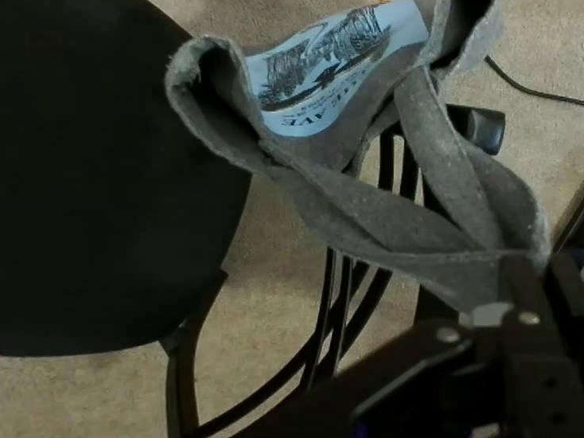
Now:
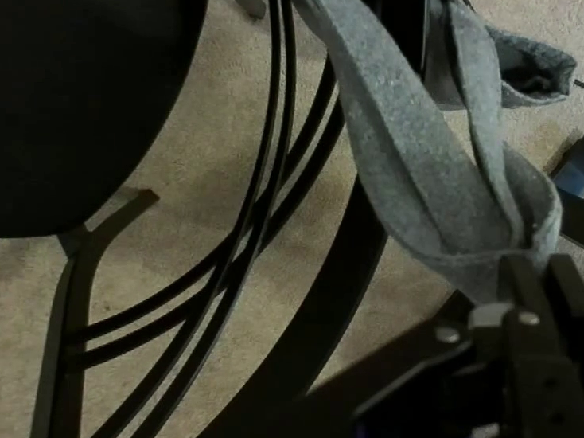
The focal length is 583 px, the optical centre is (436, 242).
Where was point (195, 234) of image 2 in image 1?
[263, 302]
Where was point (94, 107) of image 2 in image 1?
[179, 232]
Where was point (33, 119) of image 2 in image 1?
[133, 251]
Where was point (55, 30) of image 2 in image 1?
[142, 175]
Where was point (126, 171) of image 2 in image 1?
[211, 278]
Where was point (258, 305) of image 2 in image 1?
hidden
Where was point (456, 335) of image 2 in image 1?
on the gripper
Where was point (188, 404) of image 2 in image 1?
out of view
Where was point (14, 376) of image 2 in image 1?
out of view
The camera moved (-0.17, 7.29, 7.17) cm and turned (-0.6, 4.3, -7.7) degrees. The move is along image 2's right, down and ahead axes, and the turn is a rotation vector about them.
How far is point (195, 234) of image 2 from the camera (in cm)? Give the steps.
Same point in image 1: (263, 302)
Lens distortion: small
Without the rotation = (263, 302) rotated by (0.6, -4.3, 7.7) degrees = (208, 270)
Shift in y = 270 − 234 = 36 px
Pixels from centre = 270 − 242 = 28 px
Depth = (focal length × move down − pixels from centre × move ahead) / shift = (583 × 7.29 − 28 × 7.17) / 36 = (4250.07 − 200.76) / 36 = 4049.31 / 36 = 112.5 cm
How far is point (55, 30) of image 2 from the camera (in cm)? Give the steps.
Same point in image 1: (142, 175)
Lens distortion: small
Without the rotation = (142, 175) rotated by (0.6, -4.3, 7.7) degrees = (97, 122)
Shift in y = 122 − 30 = 92 px
Pixels from centre = 122 − 242 = -120 px
Depth = (focal length × move down − pixels from centre × move ahead) / shift = (583 × 7.29 − (-120) × 7.17) / 92 = (4250.07 − (-860.4)) / 92 = 5110.47 / 92 = 55.5 cm
